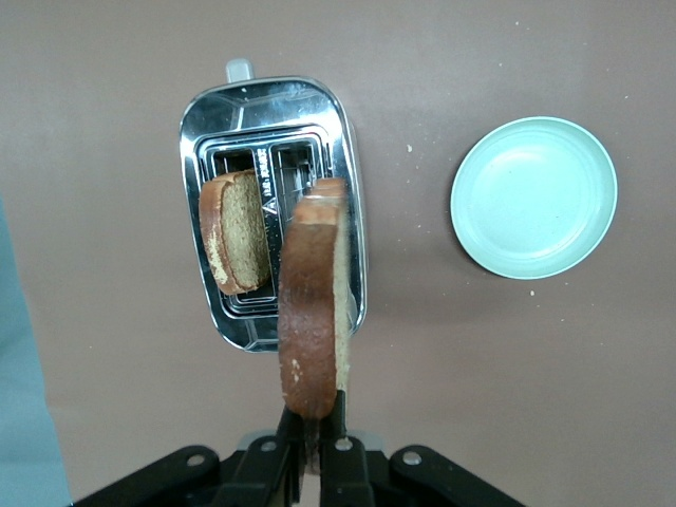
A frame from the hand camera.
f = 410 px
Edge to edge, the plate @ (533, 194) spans 19.9 cm.
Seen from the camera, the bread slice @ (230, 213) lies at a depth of 34.1 cm.
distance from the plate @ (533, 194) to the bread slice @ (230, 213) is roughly 38.1 cm
